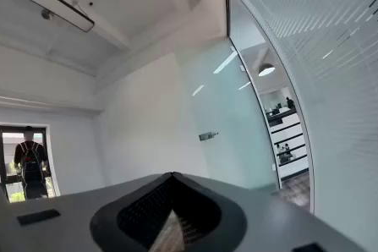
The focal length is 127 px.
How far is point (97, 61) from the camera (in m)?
2.76
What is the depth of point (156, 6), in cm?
202.3
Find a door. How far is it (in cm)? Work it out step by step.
Pixel: (229, 129)
Opposite edges: (196, 125), (259, 108)
Apparent size = √((259 − 196)² + (125 − 108)²) = 65 px
Physical size ≈ 85.8 cm
Depth = focal length × physical size ÷ apparent size = 127 × 85.8 ÷ 65 = 167.6 cm
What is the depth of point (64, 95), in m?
2.07
